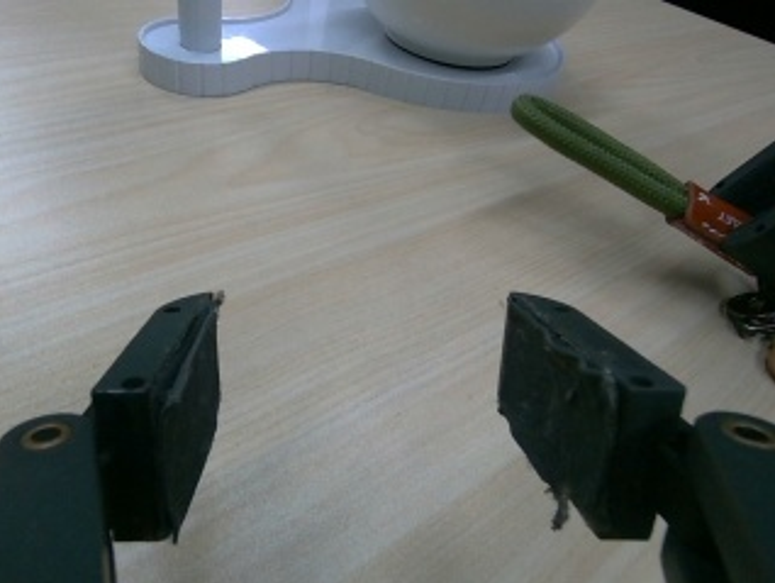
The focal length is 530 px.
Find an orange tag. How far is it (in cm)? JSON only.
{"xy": [715, 215], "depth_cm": 17.4}
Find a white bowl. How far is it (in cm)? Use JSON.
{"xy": [469, 32], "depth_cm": 24.7}
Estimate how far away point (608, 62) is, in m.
0.361
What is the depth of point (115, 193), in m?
0.186
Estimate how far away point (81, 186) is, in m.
0.186
